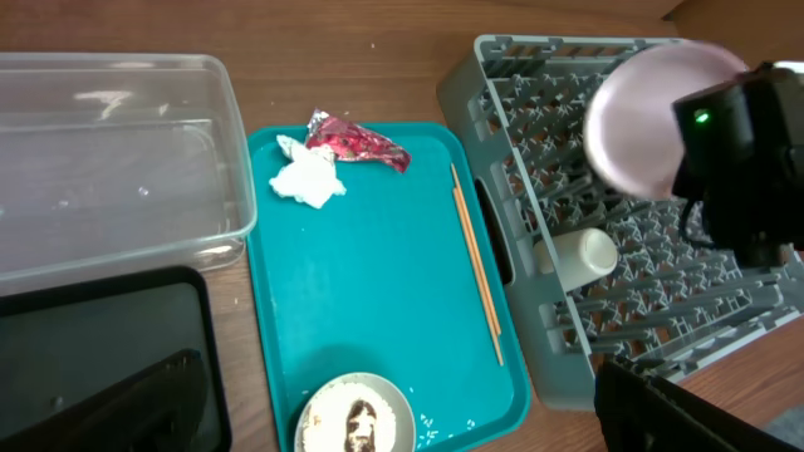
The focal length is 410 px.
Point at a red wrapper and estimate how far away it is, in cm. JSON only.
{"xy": [358, 141], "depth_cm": 51.2}
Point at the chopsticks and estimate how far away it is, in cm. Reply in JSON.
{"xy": [476, 256], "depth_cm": 55.0}
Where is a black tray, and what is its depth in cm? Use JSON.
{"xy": [102, 339], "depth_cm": 38.0}
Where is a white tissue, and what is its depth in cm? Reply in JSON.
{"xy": [310, 182], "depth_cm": 47.1}
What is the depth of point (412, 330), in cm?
49.2
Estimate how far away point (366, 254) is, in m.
0.498
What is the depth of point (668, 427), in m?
0.071
